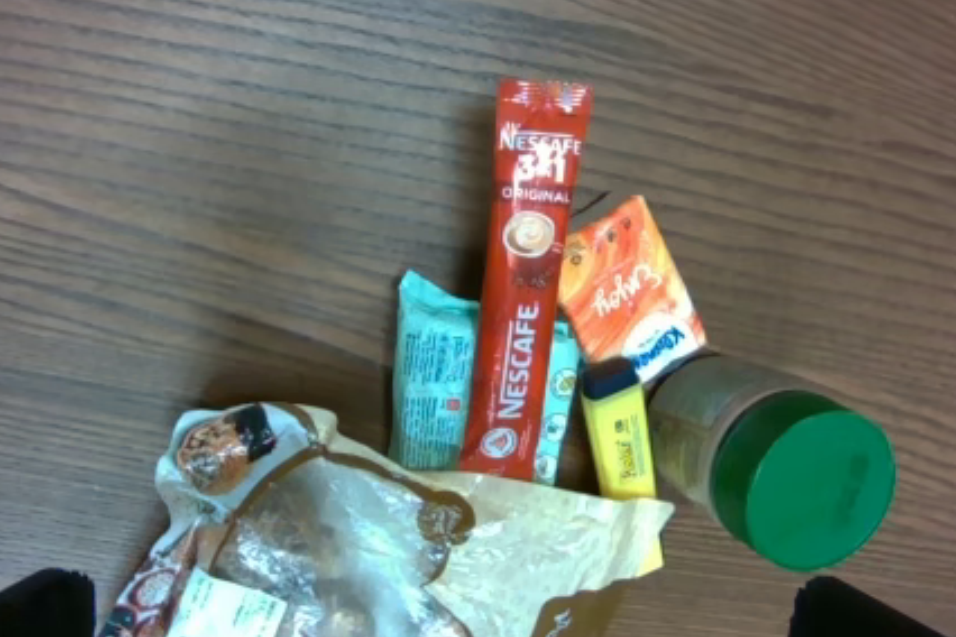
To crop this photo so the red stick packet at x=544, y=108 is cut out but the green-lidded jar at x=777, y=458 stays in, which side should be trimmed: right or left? Left.
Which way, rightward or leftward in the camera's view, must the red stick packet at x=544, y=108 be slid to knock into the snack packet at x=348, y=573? Leftward.
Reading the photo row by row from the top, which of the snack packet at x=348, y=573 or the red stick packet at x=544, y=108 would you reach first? The red stick packet.
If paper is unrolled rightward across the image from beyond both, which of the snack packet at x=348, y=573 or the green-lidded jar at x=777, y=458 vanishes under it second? The green-lidded jar.
